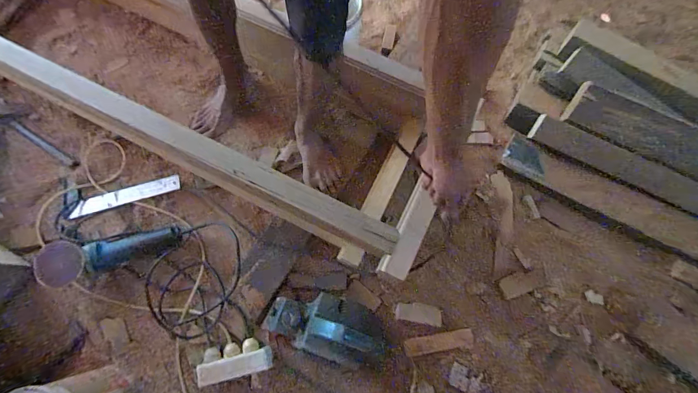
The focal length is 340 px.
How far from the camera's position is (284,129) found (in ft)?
3.302

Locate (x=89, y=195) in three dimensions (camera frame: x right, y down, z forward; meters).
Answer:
(-0.703, -0.004, 0.923)

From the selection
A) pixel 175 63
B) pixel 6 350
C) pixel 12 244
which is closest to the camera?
pixel 6 350

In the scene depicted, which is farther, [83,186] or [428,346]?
[83,186]

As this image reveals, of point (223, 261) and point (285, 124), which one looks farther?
point (285, 124)

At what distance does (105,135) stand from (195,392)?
2.378 feet

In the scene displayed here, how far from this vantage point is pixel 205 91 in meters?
1.035

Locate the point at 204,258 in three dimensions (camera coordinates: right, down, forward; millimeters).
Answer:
(-367, 158, 862)

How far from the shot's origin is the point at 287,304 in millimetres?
775

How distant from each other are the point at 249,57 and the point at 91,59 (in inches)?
21.13

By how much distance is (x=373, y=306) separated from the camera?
2.809ft

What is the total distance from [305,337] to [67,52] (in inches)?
44.95

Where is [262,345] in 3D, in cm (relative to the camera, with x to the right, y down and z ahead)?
(-19.5, 33.8, 77.1)

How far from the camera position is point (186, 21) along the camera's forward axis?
40.40 inches

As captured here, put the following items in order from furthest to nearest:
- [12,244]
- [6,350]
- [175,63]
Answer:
[175,63] → [12,244] → [6,350]

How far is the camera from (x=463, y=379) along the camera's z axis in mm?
825

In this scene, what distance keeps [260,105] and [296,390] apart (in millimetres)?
756

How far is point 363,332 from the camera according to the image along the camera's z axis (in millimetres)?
822

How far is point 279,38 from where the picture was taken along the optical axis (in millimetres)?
952

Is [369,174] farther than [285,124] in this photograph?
No

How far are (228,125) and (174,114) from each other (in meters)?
0.177

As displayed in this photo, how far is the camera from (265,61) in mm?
966

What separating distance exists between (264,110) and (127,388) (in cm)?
75.2
